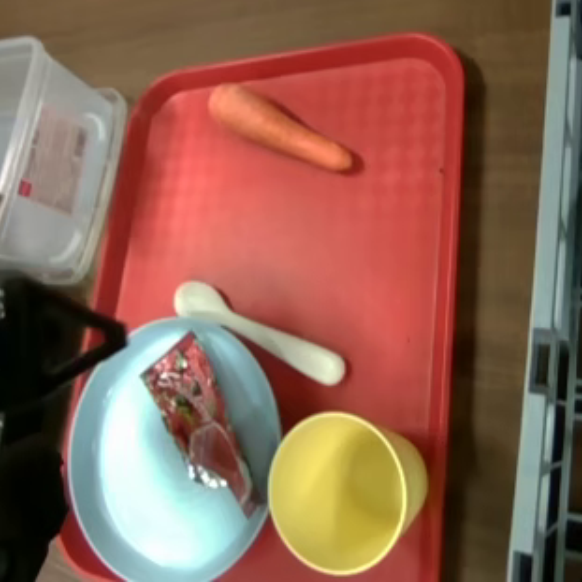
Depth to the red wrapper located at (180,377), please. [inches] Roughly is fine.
It's 18 in away.
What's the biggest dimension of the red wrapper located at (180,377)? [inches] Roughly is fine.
Around 5 in, longest side.
